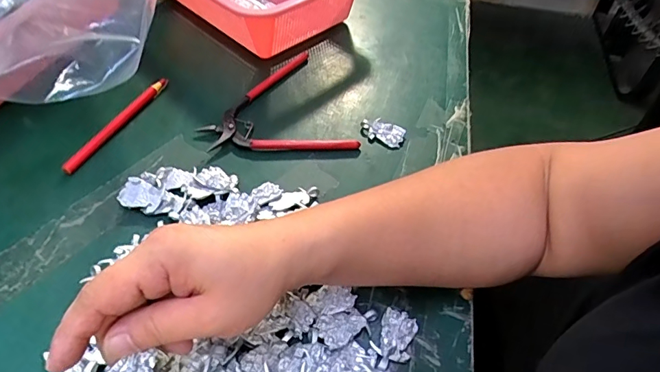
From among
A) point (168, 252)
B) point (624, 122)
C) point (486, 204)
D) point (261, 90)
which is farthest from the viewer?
point (624, 122)

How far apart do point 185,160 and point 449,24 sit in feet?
1.20

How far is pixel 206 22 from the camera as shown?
54.1cm

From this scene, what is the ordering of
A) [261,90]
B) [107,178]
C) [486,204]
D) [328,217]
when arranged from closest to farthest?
[328,217]
[486,204]
[107,178]
[261,90]

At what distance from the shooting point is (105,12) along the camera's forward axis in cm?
38.7

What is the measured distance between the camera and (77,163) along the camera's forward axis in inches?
15.41

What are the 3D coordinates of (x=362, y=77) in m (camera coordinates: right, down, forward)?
(0.036, -0.119, 0.489)

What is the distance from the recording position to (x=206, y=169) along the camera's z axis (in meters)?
0.38

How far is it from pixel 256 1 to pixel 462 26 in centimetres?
26.3

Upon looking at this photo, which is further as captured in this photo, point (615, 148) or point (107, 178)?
point (107, 178)

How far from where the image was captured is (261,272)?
229 mm

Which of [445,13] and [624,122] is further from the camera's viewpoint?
[624,122]

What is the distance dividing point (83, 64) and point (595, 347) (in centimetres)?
40.5

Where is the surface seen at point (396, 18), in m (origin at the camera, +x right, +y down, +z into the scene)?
(0.084, -0.210, 0.560)

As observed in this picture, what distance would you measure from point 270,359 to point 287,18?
35.0 cm

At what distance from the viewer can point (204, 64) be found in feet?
1.64

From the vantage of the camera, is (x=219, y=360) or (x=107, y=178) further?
(x=107, y=178)

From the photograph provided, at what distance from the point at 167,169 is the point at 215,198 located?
0.06 m

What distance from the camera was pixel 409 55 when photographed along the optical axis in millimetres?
511

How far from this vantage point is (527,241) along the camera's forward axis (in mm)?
293

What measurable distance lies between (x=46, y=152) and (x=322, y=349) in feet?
1.01

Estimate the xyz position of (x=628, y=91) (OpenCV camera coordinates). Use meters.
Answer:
(1.134, -0.359, 1.692)

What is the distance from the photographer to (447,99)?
468mm
